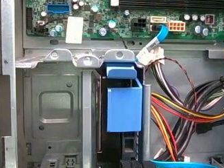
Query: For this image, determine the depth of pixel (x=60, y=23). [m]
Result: 0.282 m
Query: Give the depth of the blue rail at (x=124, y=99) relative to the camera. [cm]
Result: 15.9 cm
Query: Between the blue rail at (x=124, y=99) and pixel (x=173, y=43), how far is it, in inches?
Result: 6.9 in
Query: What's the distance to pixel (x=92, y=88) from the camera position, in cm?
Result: 16.2 cm
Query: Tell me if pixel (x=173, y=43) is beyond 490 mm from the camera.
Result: no
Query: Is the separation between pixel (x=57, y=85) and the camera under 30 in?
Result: yes
